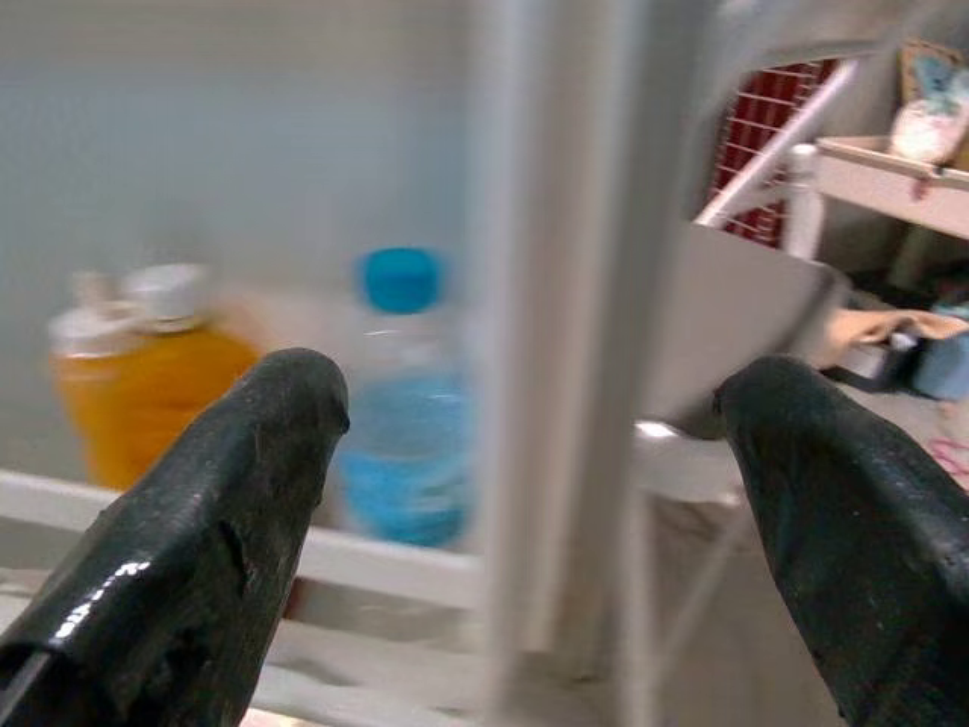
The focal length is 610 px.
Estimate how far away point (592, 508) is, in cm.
21.9
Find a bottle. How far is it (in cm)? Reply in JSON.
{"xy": [96, 340], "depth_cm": 24.6}
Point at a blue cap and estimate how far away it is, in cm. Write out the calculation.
Pixel: (398, 280)
Edges: (359, 281), (439, 281)
Size in the image = 439 - 359 = 80 px
Real size: about 3.0 cm
Depth = focal length * real size / size in the image = 610 * 3.0 / 80 = 22.9 cm
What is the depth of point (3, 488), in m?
0.272
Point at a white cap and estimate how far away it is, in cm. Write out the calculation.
Pixel: (170, 294)
Edges: (164, 265), (170, 322)
Size in the image = sqrt((170 - 164)^2 + (322 - 265)^2) = 57 px
Real size: about 2.5 cm
Depth = focal length * real size / size in the image = 610 * 2.5 / 57 = 26.8 cm
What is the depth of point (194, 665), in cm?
5.8
